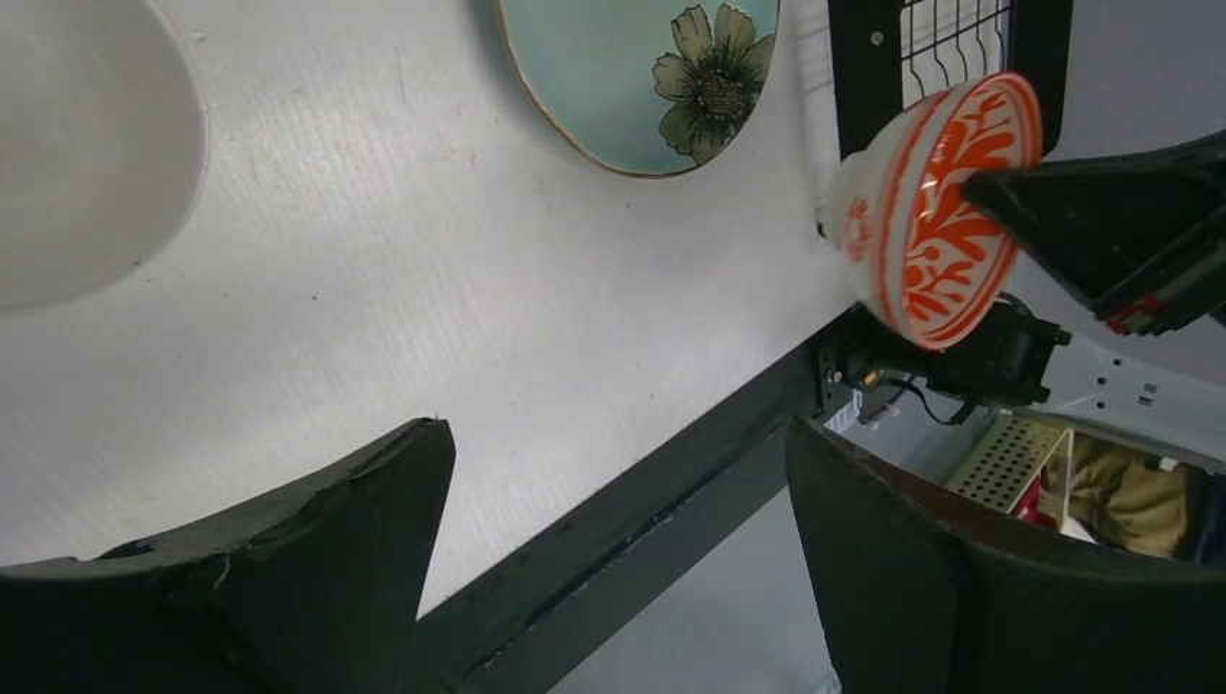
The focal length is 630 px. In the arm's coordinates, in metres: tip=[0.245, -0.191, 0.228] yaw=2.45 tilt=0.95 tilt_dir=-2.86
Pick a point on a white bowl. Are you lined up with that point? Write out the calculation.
White bowl: pixel (100, 100)
Going straight down, the gripper lands at: (365, 344)
Offset right in the image ≈ -0.093 m
Offset up in the image ≈ 0.095 m
Image right, in the arm's axes = (cos(yaw), sin(yaw)) = (cos(2.45), sin(2.45)) = (-0.770, 0.638)
Image up, in the arm's axes = (-sin(yaw), cos(yaw)) = (-0.638, -0.770)
Move = offset right · image right + offset up · image up = -0.093 · (-0.770, 0.638) + 0.095 · (-0.638, -0.770) = (0.011, -0.132) m
New position = tip + move = (0.245, -0.191) + (0.011, -0.132) = (0.256, -0.323) m
Length of the move = √(0.011² + (-0.132)²) = 0.132 m
Lined up (within 0.02 m)? 0.132 ≥ 0.02, so no
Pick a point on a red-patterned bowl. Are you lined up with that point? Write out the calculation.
Red-patterned bowl: pixel (930, 256)
Going straight down, the gripper lands at: (365, 344)
Offset right in the image ≈ 0.224 m
Offset up in the image ≈ 0.044 m
Image right, in the arm's axes = (cos(yaw), sin(yaw)) = (cos(2.45), sin(2.45)) = (-0.770, 0.638)
Image up, in the arm's axes = (-sin(yaw), cos(yaw)) = (-0.638, -0.770)
Move = offset right · image right + offset up · image up = 0.224 · (-0.770, 0.638) + 0.044 · (-0.638, -0.770) = (-0.201, 0.109) m
New position = tip + move = (0.245, -0.191) + (-0.201, 0.109) = (0.044, -0.082) m
Length of the move = √((-0.201)² + 0.109²) = 0.229 m
Lined up (within 0.02 m)? 0.229 ≥ 0.02, so no
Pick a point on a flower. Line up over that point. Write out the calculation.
Flower: pixel (709, 78)
Going straight down, the gripper lands at: (365, 344)
Offset right in the image ≈ 0.203 m
Offset up in the image ≈ 0.154 m
Image right, in the arm's axes = (cos(yaw), sin(yaw)) = (cos(2.45), sin(2.45)) = (-0.770, 0.638)
Image up, in the arm's axes = (-sin(yaw), cos(yaw)) = (-0.638, -0.770)
Move = offset right · image right + offset up · image up = 0.203 · (-0.770, 0.638) + 0.154 · (-0.638, -0.770) = (-0.255, 0.011) m
New position = tip + move = (0.245, -0.191) + (-0.255, 0.011) = (-0.010, -0.180) m
Length of the move = √((-0.255)² + 0.011²) = 0.255 m
Already lined up (within 0.02 m)? 0.255 ≥ 0.02, so no
